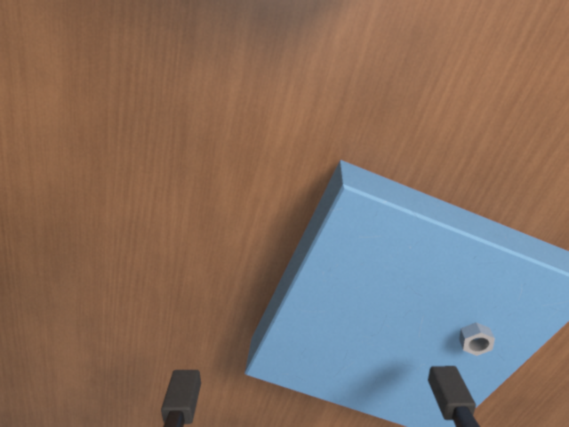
1. Sideways and up-down adjustment to point the claw at the nut? Give it in cm. Format: JSON Use signs: + is left and up.
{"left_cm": -5.8, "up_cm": 0.5}
2. How much do I need to move up or down, in my own frame, to center the gripper on the box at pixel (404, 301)? Give it in cm. Format: JSON Positive means up.
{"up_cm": 2.1}
3. fingers to the spot at pixel (417, 355) how far
Give it in cm. Format: JSON
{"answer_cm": 4.2}
4. how much the gripper must go left-right, up-down and front-back for touching the spot at pixel (363, 67)? Give it in cm. Format: JSON Use signs: + is left and up and forward.
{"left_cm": -1.4, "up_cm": 9.5, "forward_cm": 2.8}
5. The box, left or right of the fingertips, and how much? Give it in cm. Format: JSON Use signs: + is left.
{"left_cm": -3.1}
6. Where's the spot at pixel (362, 197) relative to the claw, left or right? Format: JSON
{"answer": "right"}
